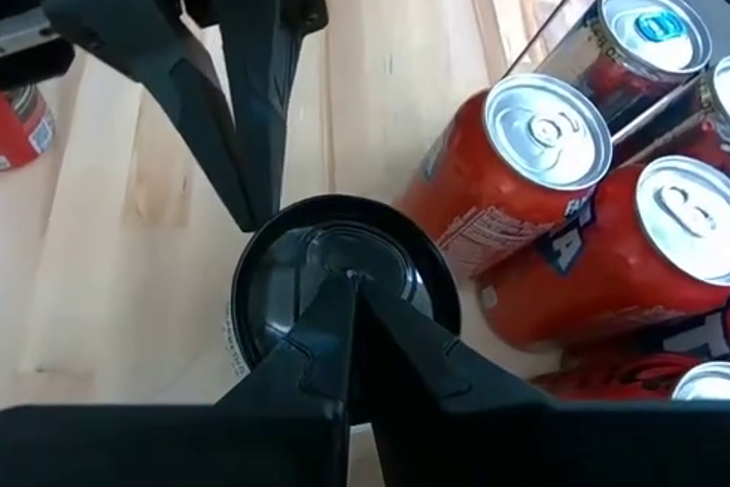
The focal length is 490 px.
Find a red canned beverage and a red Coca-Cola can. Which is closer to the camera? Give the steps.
Red canned beverage: at (633, 49), depth ≈ 20.0 cm
Red Coca-Cola can: at (666, 376), depth ≈ 16.1 cm
Depths: 16.1 < 20.0
Answer: red Coca-Cola can
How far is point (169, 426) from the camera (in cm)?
3.4
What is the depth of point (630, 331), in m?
0.217
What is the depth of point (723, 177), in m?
0.193
